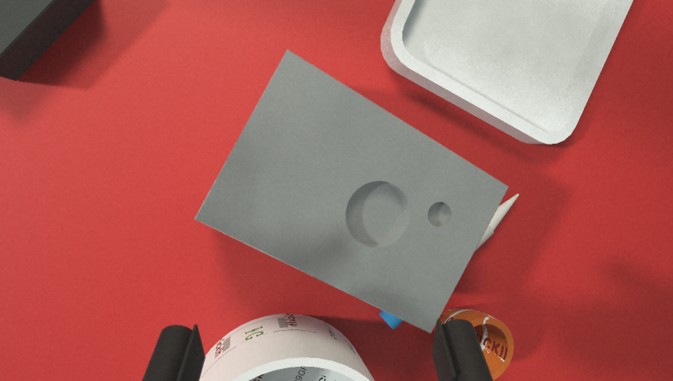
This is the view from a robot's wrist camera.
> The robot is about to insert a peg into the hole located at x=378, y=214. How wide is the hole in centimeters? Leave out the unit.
3
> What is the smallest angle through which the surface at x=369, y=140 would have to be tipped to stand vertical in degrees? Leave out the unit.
90
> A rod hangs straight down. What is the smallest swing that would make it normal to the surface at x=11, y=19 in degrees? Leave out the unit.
0
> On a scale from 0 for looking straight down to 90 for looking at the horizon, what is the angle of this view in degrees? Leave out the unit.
14
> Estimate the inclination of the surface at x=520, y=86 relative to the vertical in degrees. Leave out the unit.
90
